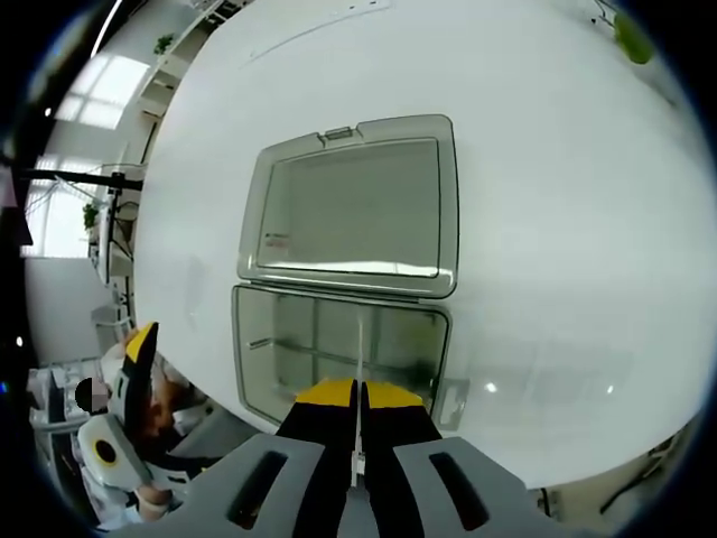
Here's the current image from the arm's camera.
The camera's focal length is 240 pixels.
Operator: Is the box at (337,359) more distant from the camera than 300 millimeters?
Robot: Nope
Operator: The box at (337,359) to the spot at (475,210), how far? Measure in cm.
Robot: About 15.4 centimeters.
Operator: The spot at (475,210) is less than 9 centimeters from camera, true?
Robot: Nope
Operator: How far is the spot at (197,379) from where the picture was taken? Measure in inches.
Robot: Approximately 11.4 inches.
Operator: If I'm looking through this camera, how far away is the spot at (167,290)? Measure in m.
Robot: 0.323 meters, roughly.
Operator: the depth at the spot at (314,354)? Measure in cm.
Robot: 19.3 centimeters, roughly.
